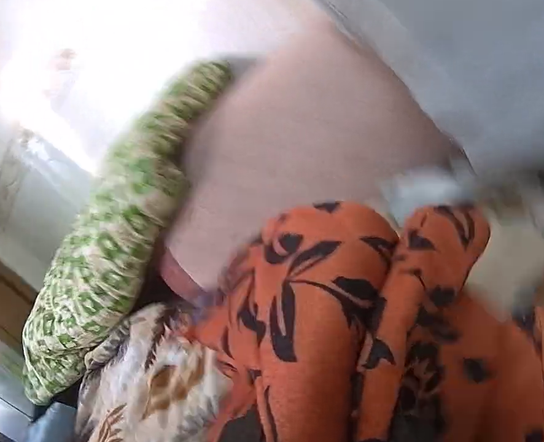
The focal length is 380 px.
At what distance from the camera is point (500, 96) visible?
216 mm

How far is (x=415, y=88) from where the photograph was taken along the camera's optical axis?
291mm

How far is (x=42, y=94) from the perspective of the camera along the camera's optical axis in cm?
81.4

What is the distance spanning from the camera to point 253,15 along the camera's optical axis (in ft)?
2.083

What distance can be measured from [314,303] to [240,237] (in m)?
0.397

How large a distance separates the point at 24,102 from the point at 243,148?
0.773 metres

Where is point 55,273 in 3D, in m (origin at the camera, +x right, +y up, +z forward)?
(-0.418, -0.081, 0.633)

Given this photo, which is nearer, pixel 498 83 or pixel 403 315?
pixel 403 315

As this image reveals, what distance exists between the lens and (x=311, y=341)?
0.105 m

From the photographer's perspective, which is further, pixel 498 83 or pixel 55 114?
pixel 55 114

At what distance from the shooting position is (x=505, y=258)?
25.1 cm

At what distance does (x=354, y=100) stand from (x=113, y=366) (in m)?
0.599

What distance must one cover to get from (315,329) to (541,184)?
0.263 meters

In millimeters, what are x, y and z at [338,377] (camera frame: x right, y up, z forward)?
(18, -42, 95)

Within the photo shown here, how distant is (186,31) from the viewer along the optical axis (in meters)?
0.675

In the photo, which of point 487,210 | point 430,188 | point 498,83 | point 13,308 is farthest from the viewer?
point 13,308

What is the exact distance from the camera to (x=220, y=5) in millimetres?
632

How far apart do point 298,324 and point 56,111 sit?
38.69 inches

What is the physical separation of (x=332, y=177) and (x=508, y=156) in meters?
0.227

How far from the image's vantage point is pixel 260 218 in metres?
0.488

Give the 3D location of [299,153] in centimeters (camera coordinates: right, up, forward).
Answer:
(3.1, 8.1, 44.4)

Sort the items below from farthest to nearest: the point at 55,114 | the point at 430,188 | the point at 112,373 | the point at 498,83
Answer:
the point at 55,114 → the point at 112,373 → the point at 430,188 → the point at 498,83

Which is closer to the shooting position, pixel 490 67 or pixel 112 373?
pixel 490 67
